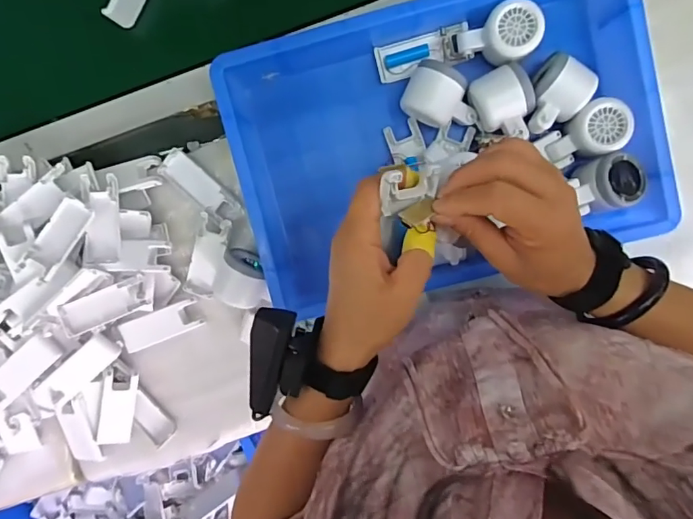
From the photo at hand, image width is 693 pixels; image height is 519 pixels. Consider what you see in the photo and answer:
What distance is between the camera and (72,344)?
0.580 meters

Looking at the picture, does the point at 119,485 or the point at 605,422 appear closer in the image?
the point at 605,422

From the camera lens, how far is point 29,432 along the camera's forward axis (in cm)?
59.4

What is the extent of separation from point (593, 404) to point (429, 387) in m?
0.102

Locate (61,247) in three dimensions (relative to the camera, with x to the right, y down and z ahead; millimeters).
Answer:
(-325, -13, 552)

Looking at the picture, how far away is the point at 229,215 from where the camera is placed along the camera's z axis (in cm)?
58.7

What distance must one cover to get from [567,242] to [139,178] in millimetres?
479

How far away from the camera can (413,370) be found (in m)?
0.349

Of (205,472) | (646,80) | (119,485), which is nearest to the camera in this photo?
(646,80)

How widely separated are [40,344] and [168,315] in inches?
5.69

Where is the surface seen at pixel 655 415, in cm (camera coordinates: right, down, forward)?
(17.3, 8.8, 27.1)

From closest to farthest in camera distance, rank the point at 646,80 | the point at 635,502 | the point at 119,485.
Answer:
the point at 635,502 < the point at 646,80 < the point at 119,485

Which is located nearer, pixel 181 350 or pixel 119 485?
pixel 181 350

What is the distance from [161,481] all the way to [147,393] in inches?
11.20

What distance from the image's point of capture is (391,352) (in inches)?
19.17

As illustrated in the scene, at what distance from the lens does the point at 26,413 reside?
1.903 ft

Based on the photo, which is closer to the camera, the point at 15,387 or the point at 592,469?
the point at 592,469

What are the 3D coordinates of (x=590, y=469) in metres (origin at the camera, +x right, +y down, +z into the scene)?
(0.132, 0.114, 0.261)

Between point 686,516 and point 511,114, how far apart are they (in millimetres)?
388

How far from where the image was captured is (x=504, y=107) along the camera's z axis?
19.89 inches

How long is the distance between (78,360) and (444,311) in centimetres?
43.3

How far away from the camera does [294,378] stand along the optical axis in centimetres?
33.1

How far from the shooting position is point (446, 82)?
50.3 cm
